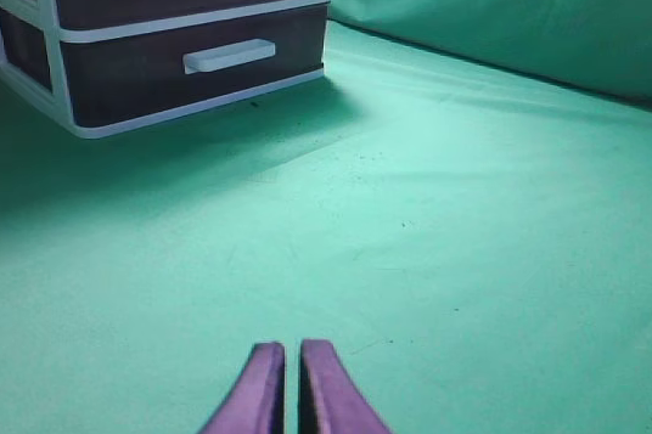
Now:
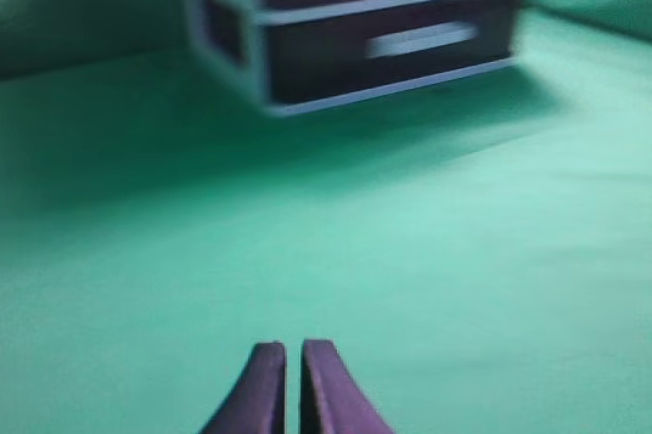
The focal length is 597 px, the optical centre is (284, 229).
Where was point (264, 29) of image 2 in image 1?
[67, 49]
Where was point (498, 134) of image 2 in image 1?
[307, 144]
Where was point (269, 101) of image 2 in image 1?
[79, 122]
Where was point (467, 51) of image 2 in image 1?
[279, 65]
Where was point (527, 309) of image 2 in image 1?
[330, 309]
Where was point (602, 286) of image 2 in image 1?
[394, 279]
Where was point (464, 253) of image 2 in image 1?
[275, 262]
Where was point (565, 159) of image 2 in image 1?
[365, 164]
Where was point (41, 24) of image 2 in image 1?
out of view
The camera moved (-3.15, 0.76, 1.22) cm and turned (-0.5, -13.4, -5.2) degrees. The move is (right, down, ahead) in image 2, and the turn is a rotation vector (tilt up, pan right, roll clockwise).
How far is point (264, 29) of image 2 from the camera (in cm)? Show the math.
Match in image 1: (67, 49)
Lens distortion: small
Corrected for the turn = (67, 49) rotated by (0.5, 13.4, 5.2) degrees = (231, 41)
Shift in x = 231 - 264 = -33 px
Pixels from centre = 231 - 284 = -53 px
Depth = (focal length * move right - pixels from centre * move ahead) / shift = (597 * (-3.15) - (-53) * 1.22) / (-33) = (-1880.55 - (-64.66)) / (-33) = -1815.89 / (-33) = 55.0 cm
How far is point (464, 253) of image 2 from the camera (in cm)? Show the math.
Match in image 1: (275, 262)
Lens distortion: small
Corrected for the turn = (275, 262) rotated by (0.5, 13.4, 5.2) degrees = (414, 263)
Shift in x = 414 - 464 = -50 px
Pixels from centre = 414 - 284 = 130 px
Depth = (focal length * move right - pixels from centre * move ahead) / shift = (597 * (-3.15) - 130 * 1.22) / (-50) = (-1880.55 - 158.6) / (-50) = -2039.15 / (-50) = 40.8 cm
